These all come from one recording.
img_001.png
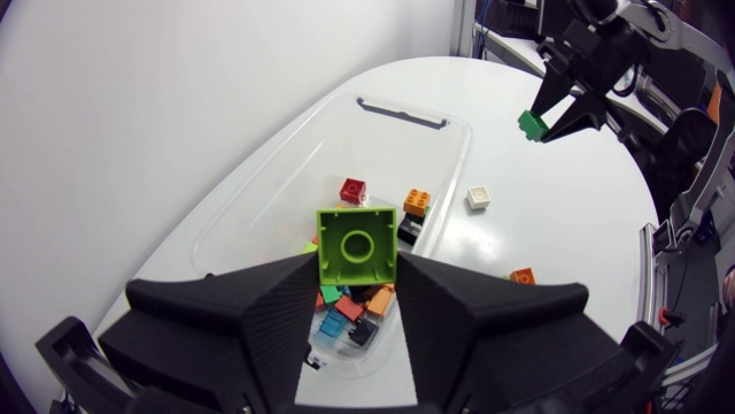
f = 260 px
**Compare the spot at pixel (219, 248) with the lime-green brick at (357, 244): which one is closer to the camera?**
The lime-green brick at (357, 244).

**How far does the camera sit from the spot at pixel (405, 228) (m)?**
0.359 meters.

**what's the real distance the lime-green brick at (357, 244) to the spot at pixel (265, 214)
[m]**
0.195 meters.

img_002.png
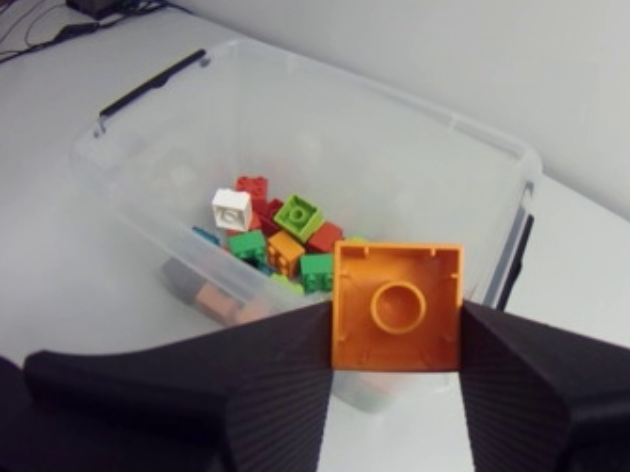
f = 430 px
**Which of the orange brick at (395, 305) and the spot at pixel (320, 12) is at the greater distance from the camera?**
The spot at pixel (320, 12).

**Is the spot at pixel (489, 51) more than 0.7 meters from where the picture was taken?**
Nope.

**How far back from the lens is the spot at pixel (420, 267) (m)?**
0.097 meters.

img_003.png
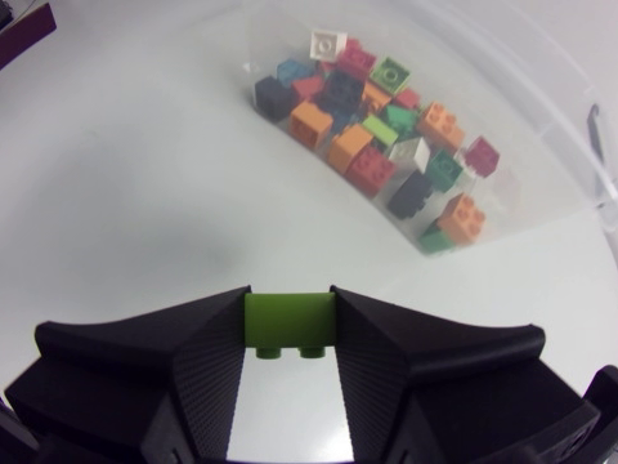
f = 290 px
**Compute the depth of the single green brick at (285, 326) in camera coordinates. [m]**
0.095 meters.

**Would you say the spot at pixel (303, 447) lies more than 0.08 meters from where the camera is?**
Yep.

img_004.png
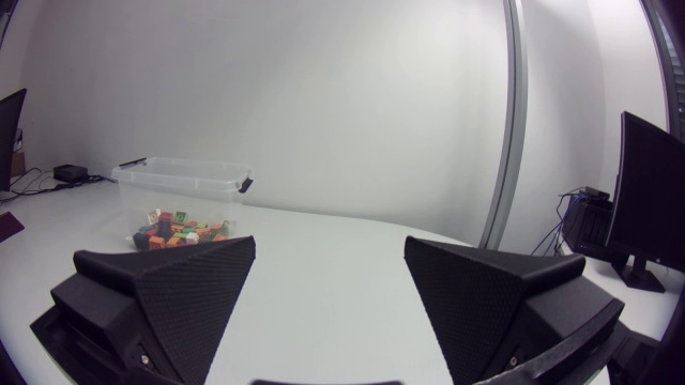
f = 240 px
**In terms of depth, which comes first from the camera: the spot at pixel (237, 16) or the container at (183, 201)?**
The container at (183, 201).

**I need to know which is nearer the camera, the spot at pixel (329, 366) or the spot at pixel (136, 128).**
The spot at pixel (329, 366).

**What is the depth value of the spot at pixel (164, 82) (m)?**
0.704 meters.

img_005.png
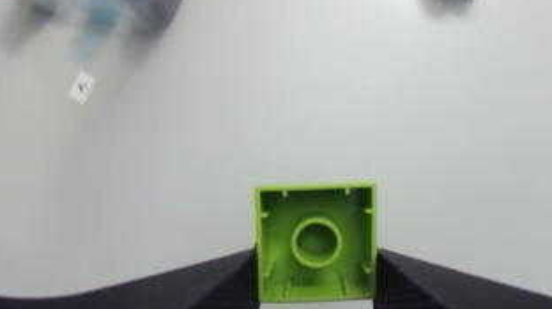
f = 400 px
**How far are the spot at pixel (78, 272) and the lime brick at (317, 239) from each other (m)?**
0.188 meters.

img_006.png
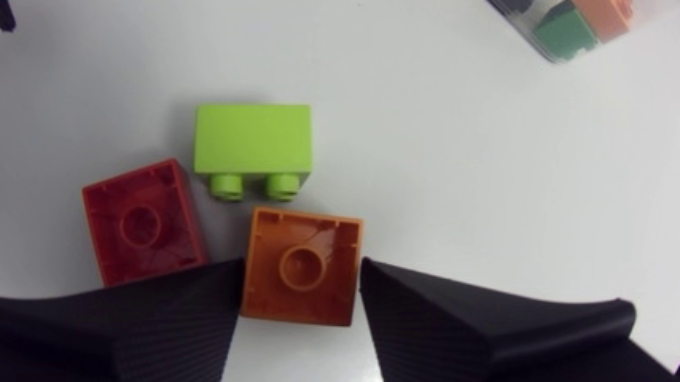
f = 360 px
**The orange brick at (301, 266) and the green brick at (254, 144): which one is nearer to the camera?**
The green brick.

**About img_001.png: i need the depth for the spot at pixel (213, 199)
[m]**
0.466 meters.

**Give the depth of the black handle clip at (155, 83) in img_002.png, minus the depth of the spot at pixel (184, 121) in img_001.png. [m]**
-0.087 meters.

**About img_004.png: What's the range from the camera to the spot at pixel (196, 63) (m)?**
0.699 meters.

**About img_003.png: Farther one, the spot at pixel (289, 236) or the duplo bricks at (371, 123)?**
The spot at pixel (289, 236).

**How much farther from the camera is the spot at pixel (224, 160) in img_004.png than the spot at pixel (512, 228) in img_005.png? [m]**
0.572 meters.

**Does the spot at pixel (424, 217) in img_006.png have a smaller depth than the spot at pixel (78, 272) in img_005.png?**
Yep.

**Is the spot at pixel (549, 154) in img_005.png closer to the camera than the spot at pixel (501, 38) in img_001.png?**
Yep.

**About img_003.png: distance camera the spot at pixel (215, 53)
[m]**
0.288 meters.

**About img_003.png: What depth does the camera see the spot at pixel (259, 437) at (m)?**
0.170 meters.

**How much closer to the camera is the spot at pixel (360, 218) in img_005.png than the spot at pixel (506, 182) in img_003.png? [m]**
0.024 meters.

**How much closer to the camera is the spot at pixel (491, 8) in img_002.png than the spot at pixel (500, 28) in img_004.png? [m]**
0.272 meters.

